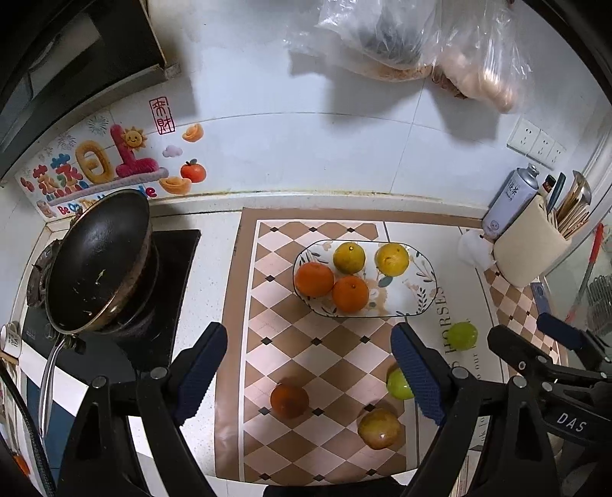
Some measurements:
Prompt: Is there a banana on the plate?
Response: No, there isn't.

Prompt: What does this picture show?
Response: A kitchen counter seen from above, with fruit on and around a plate, a pan on a stove and black robot grippers in the foreground.

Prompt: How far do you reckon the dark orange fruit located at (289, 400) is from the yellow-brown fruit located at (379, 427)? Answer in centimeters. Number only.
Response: 13.3

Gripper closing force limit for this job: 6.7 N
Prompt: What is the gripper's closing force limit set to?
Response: 6.7 N

